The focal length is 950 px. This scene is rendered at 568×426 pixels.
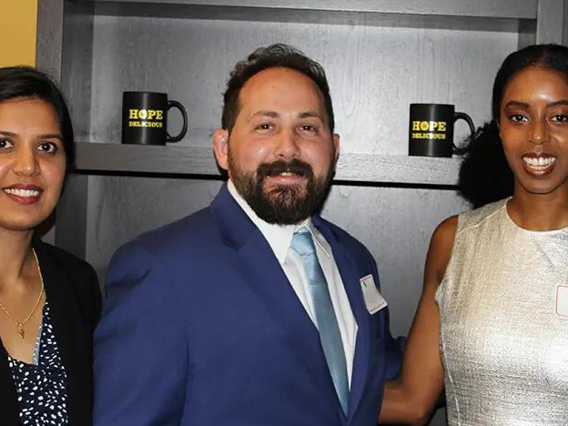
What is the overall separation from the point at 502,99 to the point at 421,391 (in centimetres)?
80

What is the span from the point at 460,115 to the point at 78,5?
3.90 feet

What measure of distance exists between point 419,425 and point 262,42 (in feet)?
4.40

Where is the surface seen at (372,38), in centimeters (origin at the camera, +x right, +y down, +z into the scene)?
(29, -57, 310)

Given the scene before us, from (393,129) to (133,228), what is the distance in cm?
93

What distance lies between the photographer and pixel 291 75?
7.32 feet

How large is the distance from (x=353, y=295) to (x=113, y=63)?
1.31 meters

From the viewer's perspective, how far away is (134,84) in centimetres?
313

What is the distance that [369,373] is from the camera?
2158mm

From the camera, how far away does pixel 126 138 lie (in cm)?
282

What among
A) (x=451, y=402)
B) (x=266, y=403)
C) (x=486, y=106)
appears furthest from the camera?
(x=486, y=106)

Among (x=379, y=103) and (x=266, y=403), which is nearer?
(x=266, y=403)

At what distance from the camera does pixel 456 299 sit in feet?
7.97

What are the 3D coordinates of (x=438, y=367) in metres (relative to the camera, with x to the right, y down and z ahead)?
(0.41, 0.41, 2.48)

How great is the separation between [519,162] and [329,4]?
782 mm

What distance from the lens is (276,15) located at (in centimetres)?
300

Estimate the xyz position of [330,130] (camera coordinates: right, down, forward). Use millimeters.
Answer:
(113, -198, 2272)

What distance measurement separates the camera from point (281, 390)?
2.03m

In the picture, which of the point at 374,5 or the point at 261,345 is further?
the point at 374,5

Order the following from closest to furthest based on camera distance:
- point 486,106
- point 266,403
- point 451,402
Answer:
1. point 266,403
2. point 451,402
3. point 486,106

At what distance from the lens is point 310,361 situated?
6.76 ft

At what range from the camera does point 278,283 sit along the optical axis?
2.09 m

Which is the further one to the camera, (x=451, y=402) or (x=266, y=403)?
(x=451, y=402)
